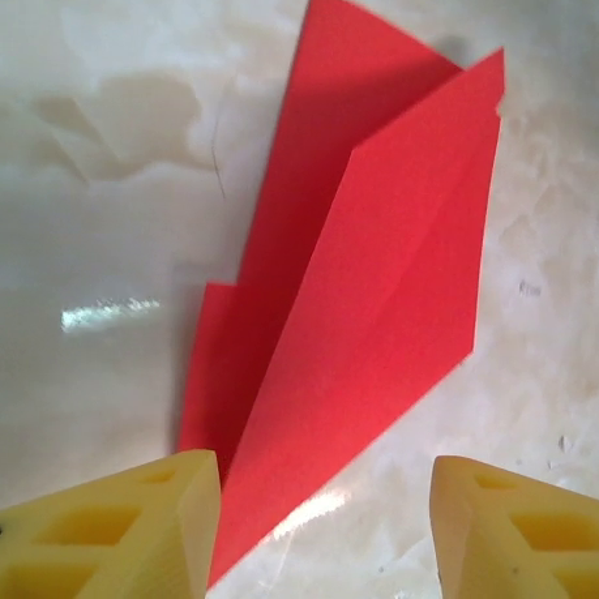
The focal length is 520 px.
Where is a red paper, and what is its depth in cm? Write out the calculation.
Location: (347, 315)
Edges: (264, 536), (431, 49)
Size in pixels = √((431 - 264)² + (536 - 49)²) = 515 px
Real size ≈ 17.1 cm
Depth = focal length × real size / size in pixels = 520 × 17.1 / 515 = 17.3 cm
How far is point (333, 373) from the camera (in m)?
0.156
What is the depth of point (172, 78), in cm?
13.5
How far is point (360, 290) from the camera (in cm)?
16.1
